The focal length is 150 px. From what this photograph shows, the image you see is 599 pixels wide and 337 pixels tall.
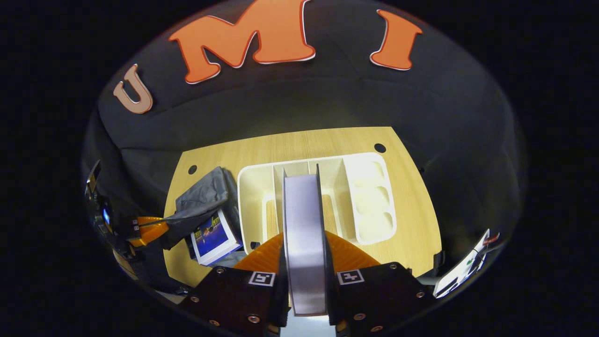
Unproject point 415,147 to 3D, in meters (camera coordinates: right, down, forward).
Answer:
(0.653, -0.160, 0.662)

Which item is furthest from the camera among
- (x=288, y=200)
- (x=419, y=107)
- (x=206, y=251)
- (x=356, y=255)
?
(x=419, y=107)

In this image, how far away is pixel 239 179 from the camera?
1.061ft

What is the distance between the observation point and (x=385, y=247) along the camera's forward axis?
0.35 meters

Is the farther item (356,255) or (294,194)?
(294,194)

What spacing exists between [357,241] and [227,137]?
65.6 centimetres

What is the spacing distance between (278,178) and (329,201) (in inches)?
7.56

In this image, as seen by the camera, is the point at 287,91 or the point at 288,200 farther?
the point at 287,91

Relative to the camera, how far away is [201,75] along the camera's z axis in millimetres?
262

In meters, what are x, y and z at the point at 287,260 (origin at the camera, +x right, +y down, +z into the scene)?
(-0.009, 0.072, 0.091)

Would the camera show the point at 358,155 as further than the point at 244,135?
No

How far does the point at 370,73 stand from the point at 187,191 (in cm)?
79.5

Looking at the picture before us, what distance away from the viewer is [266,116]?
499 mm

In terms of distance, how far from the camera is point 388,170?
49.5 centimetres

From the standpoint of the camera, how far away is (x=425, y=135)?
1.913ft

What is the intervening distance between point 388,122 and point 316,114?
34.5 cm

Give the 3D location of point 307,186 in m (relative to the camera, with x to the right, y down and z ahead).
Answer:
(0.006, 0.013, 0.127)

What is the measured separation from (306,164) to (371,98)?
37.4 cm

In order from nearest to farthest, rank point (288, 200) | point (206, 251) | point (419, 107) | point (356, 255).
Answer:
point (356, 255) → point (288, 200) → point (206, 251) → point (419, 107)

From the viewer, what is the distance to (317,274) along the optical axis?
88 millimetres

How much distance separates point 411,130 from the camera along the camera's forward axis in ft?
1.97

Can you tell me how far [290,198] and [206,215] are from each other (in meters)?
0.34

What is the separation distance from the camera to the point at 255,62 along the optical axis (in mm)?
271
